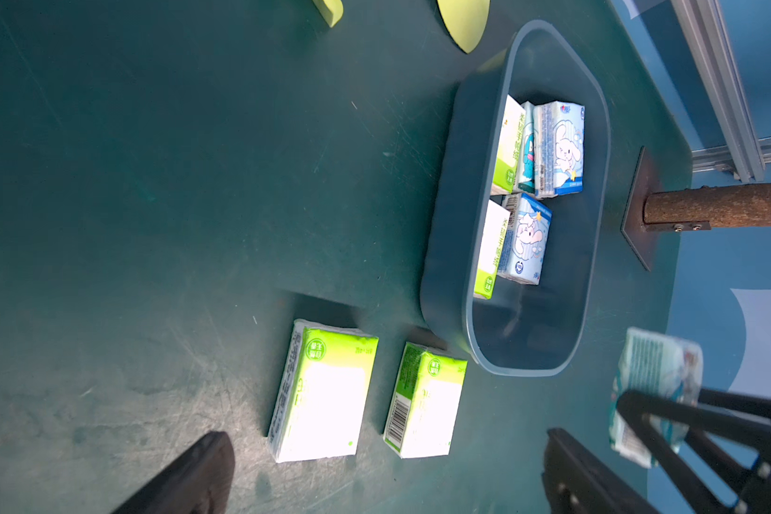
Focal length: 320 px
(1) right shift needed to reach the dull blue storage box near (518, 332)?
Solution: Yes.
(2) Is the light blue cartoon packet near (530, 215) at a distance of less than 600 millimeters from the tips of the gripper fingers?
Solution: Yes.
(3) How far forward until the jaws are level with the dull blue storage box near (518, 332)?
Solution: About 177 millimeters.
